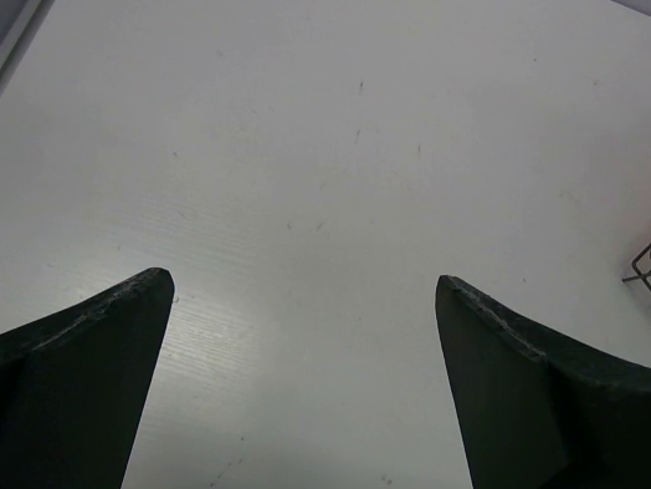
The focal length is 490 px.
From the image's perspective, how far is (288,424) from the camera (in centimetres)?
38.0

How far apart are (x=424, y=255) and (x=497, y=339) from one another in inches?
13.88

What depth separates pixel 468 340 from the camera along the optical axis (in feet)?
0.395

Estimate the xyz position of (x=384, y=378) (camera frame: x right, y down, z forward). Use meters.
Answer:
(0.049, 0.111, 0.409)

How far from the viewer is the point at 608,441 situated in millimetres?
65

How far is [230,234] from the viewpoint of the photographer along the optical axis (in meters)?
0.411

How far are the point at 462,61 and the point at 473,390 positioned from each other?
1.602 feet

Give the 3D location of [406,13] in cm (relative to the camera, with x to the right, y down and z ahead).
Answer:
(9.0, -25.5, 52.9)

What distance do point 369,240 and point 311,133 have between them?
0.377 ft

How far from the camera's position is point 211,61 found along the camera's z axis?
45.3 centimetres

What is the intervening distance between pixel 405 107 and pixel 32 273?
36.6 centimetres

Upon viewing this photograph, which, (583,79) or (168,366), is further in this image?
(583,79)

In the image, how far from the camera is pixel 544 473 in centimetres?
8.2

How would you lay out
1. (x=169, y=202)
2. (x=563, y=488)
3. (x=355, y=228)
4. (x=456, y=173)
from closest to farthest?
(x=563, y=488) < (x=169, y=202) < (x=355, y=228) < (x=456, y=173)

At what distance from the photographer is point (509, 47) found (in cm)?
55.2

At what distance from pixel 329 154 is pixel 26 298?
0.276 metres

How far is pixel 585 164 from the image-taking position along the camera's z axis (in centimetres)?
53.0

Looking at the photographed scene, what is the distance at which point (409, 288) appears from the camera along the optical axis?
43.7 centimetres

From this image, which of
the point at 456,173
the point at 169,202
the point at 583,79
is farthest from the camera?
the point at 583,79

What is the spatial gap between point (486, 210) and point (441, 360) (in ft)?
0.508

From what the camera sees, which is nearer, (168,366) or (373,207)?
(168,366)

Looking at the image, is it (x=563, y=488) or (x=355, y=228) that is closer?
(x=563, y=488)

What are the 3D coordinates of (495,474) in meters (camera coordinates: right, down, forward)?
(0.036, 0.048, 0.104)
